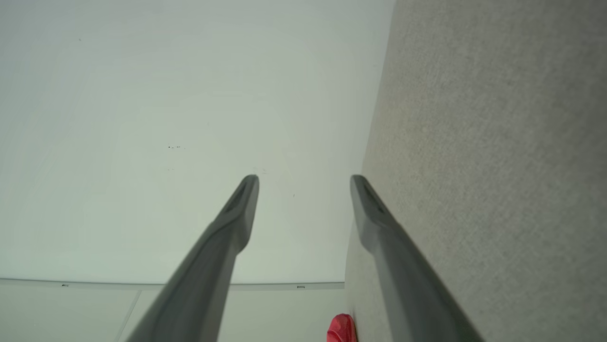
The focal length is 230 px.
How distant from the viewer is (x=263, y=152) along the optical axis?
672 mm

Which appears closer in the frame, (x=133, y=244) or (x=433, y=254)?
(x=433, y=254)

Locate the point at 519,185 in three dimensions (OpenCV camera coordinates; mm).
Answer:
(127, 10, 131)

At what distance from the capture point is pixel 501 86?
0.459 ft

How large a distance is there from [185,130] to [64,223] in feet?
2.305

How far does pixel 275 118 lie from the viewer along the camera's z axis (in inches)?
23.98

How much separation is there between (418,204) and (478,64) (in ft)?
0.448

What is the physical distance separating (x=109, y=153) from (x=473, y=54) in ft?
2.795

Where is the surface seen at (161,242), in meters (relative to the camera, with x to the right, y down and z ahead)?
(-0.562, 0.298, 0.915)

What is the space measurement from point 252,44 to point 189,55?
148mm

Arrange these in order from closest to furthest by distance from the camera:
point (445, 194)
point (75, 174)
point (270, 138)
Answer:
point (445, 194) < point (270, 138) < point (75, 174)

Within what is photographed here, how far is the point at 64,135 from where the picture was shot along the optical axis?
623mm

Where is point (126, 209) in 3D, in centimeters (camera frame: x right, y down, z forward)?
(-62.0, 14.6, 80.3)

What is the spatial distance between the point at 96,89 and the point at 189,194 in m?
0.374

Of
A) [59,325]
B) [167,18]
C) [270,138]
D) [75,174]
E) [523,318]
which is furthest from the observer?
[59,325]

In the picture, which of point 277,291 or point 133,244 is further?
point 277,291

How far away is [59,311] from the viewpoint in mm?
823

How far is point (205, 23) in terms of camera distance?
0.482m

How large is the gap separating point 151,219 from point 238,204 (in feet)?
3.040

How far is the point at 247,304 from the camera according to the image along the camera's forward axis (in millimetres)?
979

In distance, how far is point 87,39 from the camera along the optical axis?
491 millimetres

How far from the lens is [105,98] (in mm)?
570

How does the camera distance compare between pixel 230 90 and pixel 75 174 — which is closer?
pixel 230 90
